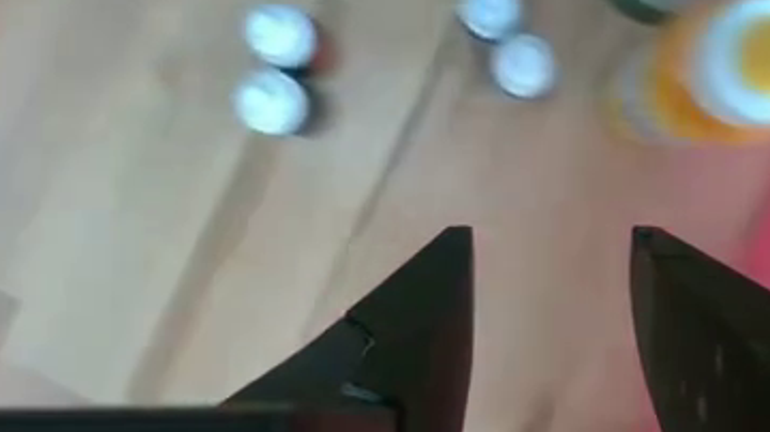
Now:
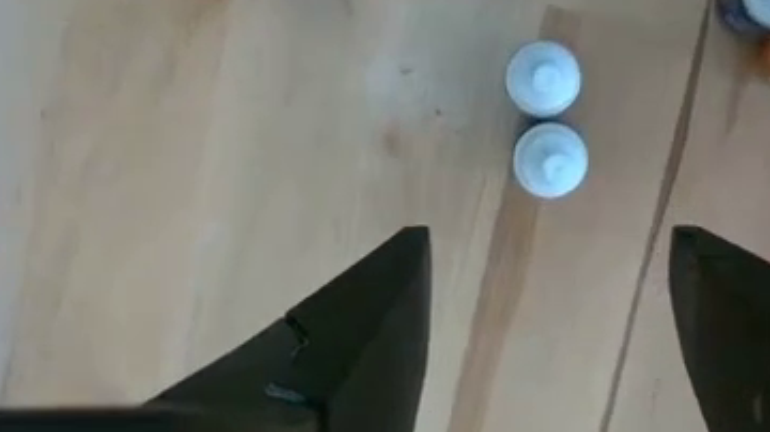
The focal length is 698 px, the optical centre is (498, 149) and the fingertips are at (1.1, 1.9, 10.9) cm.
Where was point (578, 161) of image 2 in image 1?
[297, 107]
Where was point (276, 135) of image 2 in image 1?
[69, 45]
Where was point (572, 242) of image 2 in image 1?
[302, 187]
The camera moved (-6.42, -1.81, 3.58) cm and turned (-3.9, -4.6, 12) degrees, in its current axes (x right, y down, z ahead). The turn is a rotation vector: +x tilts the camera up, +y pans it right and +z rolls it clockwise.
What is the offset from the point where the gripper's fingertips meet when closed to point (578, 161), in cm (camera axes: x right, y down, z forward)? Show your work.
In image 1: (297, 107)
Lens distortion: small
Corrected for the turn = (297, 107) rotated by (3.9, 4.6, -12) degrees = (346, 97)
Parallax in x = 346 - 578 = -232 px
Pixels from centre = 346 - 498 = -152 px
Depth = (focal length × move right - pixels from centre × move ahead) / parallax = (698 × (-6.42) - (-152) × 3.58) / (-232) = (-4481.16 - (-544.16)) / (-232) = -3937 / (-232) = 17.0 cm
Right of the camera = (x - centre x) × depth / focal length = (578 - 498) × 17.0 / 698 = 1.9 cm
Down from the camera = (y - centre y) × depth / focal length = (161 - 149) × 17.0 / 698 = 0.3 cm
Offset = (right, down, depth) - fingertips = (1.9, 0.3, 17.0) - (1.1, 1.9, 10.9) = (0.8, -1.6, 6.1) cm
If I closed now, would that point be between the fingertips? no
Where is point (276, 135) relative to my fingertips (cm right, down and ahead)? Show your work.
In image 1: (69, 45)
Lens distortion: small
Corrected for the turn = (69, 45) rotated by (3.9, 4.6, -12) degrees = (123, 85)
Parallax in x = 123 - 276 = -153 px
Pixels from centre = 123 - 498 = -375 px
Depth = (focal length × move right - pixels from centre × move ahead) / parallax = (698 × (-6.42) - (-375) × 3.58) / (-153) = (-4481.16 - (-1342.5)) / (-153) = -3138.66 / (-153) = 20.5 cm
Right of the camera = (x - centre x) × depth / focal length = (276 - 498) × 20.5 / 698 = -6.5 cm
Down from the camera = (y - centre y) × depth / focal length = (135 - 149) × 20.5 / 698 = -0.4 cm
Offset = (right, down, depth) - fingertips = (-6.5, -0.4, 20.5) - (1.1, 1.9, 10.9) = (-7.6, -2.3, 9.6) cm
If I closed now, would that point be between the fingertips? no
